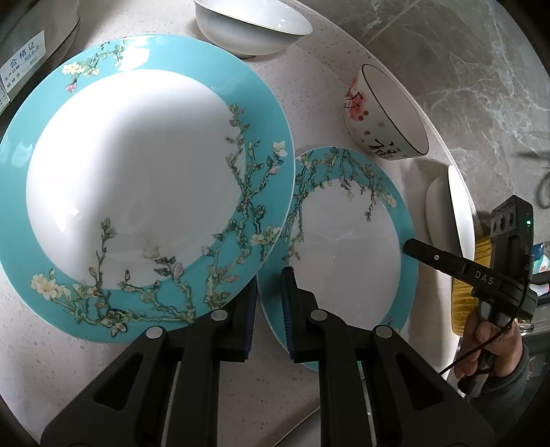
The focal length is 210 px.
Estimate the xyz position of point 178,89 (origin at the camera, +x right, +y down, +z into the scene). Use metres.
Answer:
(-0.079, -0.113, 0.141)

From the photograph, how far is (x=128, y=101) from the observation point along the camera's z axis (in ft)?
0.40

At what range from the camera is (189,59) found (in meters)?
0.13

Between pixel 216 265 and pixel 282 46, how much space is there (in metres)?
0.22

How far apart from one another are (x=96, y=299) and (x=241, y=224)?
107 millimetres

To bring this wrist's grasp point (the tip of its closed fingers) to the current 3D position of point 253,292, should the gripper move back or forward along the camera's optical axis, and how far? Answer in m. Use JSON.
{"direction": "back", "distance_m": 0.028}

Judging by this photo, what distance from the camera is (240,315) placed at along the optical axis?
0.271 ft

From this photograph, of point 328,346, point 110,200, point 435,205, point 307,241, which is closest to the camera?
point 328,346

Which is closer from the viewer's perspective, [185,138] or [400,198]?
[185,138]

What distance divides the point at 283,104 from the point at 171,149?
0.12 m

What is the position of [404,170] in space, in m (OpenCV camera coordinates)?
(0.204, -0.083, 0.275)

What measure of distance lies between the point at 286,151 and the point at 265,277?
0.283 ft

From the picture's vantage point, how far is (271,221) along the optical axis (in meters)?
0.13

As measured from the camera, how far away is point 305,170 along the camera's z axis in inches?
6.77

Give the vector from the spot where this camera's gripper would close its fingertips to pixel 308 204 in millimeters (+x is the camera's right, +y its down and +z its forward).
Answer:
(30, -51, 44)

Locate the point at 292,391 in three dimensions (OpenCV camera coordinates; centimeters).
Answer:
(1.7, 14.2, 13.8)

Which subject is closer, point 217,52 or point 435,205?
point 217,52

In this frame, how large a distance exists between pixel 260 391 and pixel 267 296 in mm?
84

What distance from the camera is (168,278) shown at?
115 mm

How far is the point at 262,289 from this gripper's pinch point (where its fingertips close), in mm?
9

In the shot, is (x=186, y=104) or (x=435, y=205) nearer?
(x=186, y=104)

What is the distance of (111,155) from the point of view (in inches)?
4.50

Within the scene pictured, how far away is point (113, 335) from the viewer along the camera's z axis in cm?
7.5

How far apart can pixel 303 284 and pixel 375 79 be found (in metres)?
0.26

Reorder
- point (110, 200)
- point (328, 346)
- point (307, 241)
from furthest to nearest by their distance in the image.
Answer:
1. point (307, 241)
2. point (110, 200)
3. point (328, 346)

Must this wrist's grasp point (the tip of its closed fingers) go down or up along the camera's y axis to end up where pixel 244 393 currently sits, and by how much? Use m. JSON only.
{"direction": "down", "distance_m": 0.095}

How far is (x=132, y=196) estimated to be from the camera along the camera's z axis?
0.389 ft
